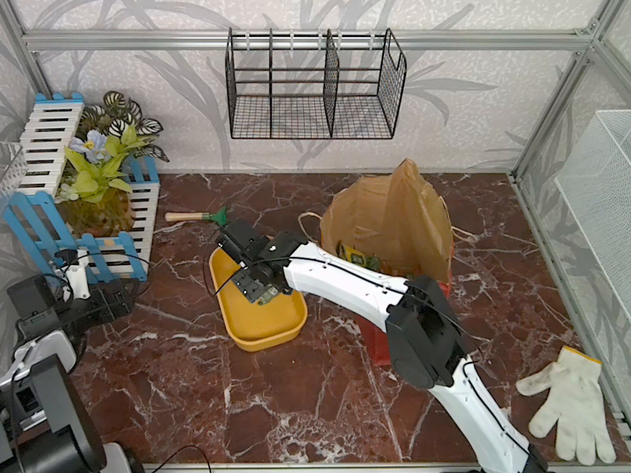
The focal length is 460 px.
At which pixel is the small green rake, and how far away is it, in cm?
(221, 218), 116.1 cm
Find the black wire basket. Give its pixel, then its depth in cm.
(278, 84), 107.5 cm
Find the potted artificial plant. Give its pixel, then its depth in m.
(99, 198), 0.923 m
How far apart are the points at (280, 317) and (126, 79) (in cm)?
64.4
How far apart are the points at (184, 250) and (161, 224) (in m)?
0.100
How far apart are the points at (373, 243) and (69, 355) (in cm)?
68.1
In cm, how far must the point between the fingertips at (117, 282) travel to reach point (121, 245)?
7.5
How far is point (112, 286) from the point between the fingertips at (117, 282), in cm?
9.3
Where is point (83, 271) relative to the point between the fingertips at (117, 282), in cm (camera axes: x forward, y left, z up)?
-9.0, 3.0, 3.5
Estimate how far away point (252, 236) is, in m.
0.762
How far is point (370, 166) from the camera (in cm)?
126.9
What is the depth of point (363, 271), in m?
0.630
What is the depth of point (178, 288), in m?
1.020
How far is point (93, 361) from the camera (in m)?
0.909
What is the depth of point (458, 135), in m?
1.201
